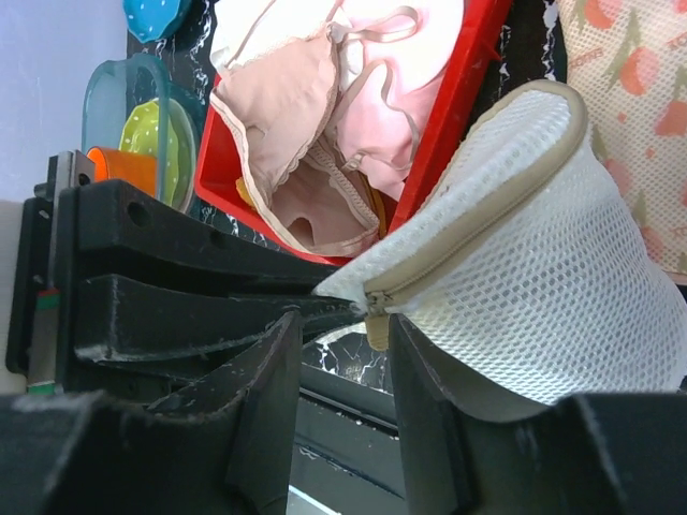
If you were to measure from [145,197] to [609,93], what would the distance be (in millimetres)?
308

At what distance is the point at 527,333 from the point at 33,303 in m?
0.17

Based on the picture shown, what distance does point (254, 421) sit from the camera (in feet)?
0.24

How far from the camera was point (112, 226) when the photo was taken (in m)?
0.11

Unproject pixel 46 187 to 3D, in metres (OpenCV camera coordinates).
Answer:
(-0.091, -0.023, 0.126)

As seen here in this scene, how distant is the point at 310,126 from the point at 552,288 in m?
0.26

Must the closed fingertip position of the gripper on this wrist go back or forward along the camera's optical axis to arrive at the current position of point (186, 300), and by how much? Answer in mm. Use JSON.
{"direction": "back", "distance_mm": 23}

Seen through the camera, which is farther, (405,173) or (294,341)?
(405,173)

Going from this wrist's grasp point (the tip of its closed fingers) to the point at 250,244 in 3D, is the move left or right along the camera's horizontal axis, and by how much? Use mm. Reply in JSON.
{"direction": "left", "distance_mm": 34}

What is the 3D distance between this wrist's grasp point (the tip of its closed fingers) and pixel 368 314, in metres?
0.01

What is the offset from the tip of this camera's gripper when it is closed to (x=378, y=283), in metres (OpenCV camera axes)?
(0.013, -0.012, 0.000)

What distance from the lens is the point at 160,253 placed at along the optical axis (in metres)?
0.12

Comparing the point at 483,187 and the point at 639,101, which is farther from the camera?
the point at 639,101

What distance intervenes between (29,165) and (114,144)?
0.15m

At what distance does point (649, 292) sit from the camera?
195 mm

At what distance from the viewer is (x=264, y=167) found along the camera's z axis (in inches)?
14.51

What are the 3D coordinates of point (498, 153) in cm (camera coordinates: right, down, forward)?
(5.3, -3.8, 14.6)

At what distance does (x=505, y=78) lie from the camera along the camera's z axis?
356mm

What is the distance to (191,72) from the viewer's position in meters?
0.63

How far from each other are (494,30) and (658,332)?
25.7 cm

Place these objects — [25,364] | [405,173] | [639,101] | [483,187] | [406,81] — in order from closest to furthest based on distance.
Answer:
1. [25,364]
2. [483,187]
3. [639,101]
4. [406,81]
5. [405,173]

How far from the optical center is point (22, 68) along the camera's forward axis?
0.68 metres

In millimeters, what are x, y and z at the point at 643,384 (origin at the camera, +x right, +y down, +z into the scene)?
(134, 55, 188)

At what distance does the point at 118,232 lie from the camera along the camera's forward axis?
0.11 metres

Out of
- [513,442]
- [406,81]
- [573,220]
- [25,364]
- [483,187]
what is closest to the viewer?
[513,442]

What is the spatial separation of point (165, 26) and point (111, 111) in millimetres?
171

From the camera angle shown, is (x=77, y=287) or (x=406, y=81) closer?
(x=77, y=287)
